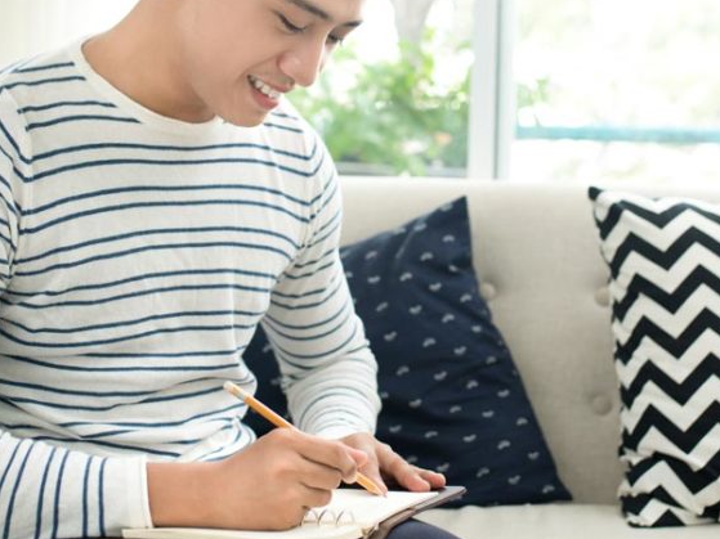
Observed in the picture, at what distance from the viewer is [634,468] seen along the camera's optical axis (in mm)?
1716

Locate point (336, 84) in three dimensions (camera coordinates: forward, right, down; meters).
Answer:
(2.60, -0.05, -0.36)

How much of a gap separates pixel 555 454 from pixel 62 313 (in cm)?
86

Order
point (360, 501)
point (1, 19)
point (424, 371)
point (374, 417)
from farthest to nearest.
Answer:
point (1, 19)
point (424, 371)
point (374, 417)
point (360, 501)

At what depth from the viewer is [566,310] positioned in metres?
1.88

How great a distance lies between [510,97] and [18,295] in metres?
1.41

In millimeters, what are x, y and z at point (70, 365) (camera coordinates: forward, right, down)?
(1237, -265, 88)

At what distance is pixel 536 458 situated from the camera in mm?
1789

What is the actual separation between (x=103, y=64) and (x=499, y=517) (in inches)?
31.2

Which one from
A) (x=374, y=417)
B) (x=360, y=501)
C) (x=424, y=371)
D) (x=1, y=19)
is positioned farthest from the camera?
(x=1, y=19)

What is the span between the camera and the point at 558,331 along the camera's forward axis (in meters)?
1.88

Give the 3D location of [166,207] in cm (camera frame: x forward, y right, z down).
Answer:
(129, -19, -6)

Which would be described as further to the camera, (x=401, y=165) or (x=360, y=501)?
(x=401, y=165)

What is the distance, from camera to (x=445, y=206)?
1.92 meters

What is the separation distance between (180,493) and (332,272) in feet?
1.47

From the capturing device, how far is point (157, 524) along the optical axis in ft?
3.64

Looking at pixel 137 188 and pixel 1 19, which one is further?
pixel 1 19

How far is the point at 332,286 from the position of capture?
1.50 meters

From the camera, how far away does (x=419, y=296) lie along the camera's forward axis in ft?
5.96

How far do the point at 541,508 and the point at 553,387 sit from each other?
0.18 metres

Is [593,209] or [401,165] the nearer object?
[593,209]

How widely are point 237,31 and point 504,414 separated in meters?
0.77

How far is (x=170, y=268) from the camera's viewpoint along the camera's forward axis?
128 centimetres
